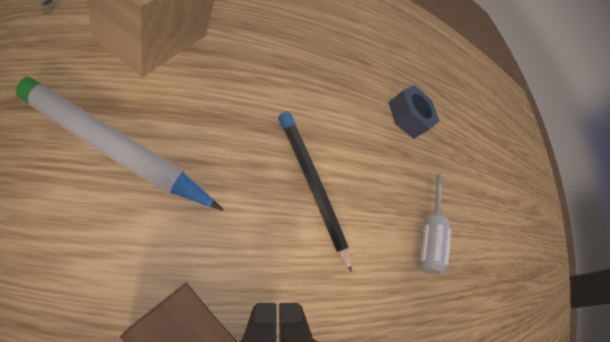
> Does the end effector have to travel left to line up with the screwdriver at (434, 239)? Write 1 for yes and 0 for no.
0
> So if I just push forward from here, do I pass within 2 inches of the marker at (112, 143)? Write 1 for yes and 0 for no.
0
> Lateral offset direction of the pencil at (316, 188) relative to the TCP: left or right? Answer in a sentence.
Measured against the claw, the pencil at (316, 188) lies right.
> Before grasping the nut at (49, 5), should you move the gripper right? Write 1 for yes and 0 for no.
0
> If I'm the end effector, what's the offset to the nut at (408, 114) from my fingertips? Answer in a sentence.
For the tool tip to get to the nut at (408, 114), move it 4.1 inches right, 4.3 inches up and 3.7 inches forward.
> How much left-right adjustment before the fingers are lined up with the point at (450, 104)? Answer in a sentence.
Lining my fingers up with the point at (450, 104) takes a sideways move of 7.7 inches right.
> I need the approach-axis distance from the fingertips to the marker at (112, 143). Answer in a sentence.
Measured along the approach axis, the fingertips are short of the marker at (112, 143) by 0.4 inches.
